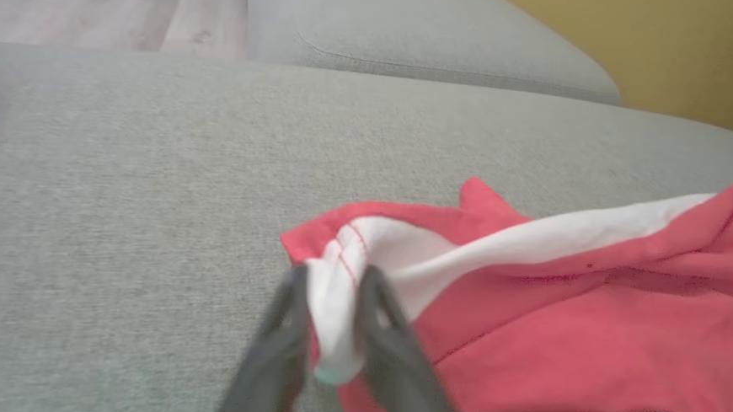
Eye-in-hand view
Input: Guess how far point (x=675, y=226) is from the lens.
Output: Close to 0.172 metres.
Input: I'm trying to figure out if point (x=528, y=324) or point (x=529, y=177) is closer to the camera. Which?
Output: Point (x=528, y=324) is nearer.
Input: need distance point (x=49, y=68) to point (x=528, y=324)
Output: Close to 0.325 metres.
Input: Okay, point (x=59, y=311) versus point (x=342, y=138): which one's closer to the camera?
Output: The closer one is point (x=59, y=311).
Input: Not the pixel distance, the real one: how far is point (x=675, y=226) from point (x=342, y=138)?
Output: Around 0.172 metres, point to point.
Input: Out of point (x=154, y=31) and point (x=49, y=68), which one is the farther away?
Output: That's point (x=154, y=31).
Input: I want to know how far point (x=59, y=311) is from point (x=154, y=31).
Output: Looks like 1.466 metres.
